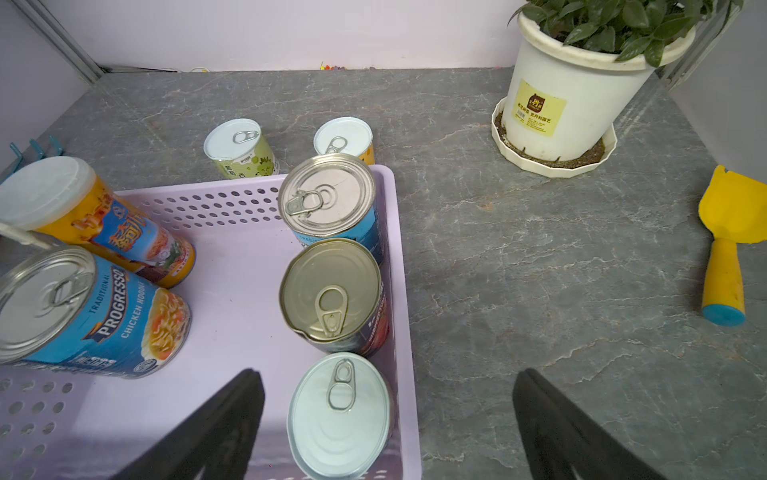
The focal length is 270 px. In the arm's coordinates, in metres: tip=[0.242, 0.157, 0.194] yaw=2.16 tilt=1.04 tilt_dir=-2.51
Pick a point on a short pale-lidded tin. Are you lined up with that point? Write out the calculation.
Short pale-lidded tin: at (331, 289)
Spot straight below the gripper: (396, 402)
Offset right in the image ≈ -0.045 m
Offset up in the image ≈ 0.065 m
Image right, in the arm's axes = (cos(yaw), sin(yaw)) = (cos(2.16), sin(2.16)) = (-0.556, 0.831)
Image up, in the arm's axes = (-sin(yaw), cos(yaw)) = (-0.831, -0.556)
Move = offset right × image right + offset up × image up = -0.045 × (-0.556, 0.831) + 0.065 × (-0.831, -0.556) = (-0.029, -0.074) m
Goal = tip + move = (0.242, 0.157) + (-0.029, -0.074) = (0.213, 0.083) m
Length of the move = √((-0.029)² + (-0.074)²) = 0.079 m
Lined up (within 0.02 m)? 0.079 ≥ 0.02, so no
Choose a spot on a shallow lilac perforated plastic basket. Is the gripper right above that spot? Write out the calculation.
Shallow lilac perforated plastic basket: at (78, 424)
Spot straight below the gripper: (396, 402)
Offset right in the image ≈ -0.306 m
Offset up in the image ≈ -0.015 m
Image right, in the arm's axes = (cos(yaw), sin(yaw)) = (cos(2.16), sin(2.16)) = (-0.556, 0.831)
Image up, in the arm's axes = (-sin(yaw), cos(yaw)) = (-0.831, -0.556)
Move = offset right × image right + offset up × image up = -0.306 × (-0.556, 0.831) + (-0.015) × (-0.831, -0.556) = (0.183, -0.246) m
Goal = tip + move = (0.242, 0.157) + (0.183, -0.246) = (0.425, -0.089) m
Length of the move = √(0.183² + (-0.246)²) = 0.307 m
Lined up (within 0.02 m)? 0.307 ≥ 0.02, so no
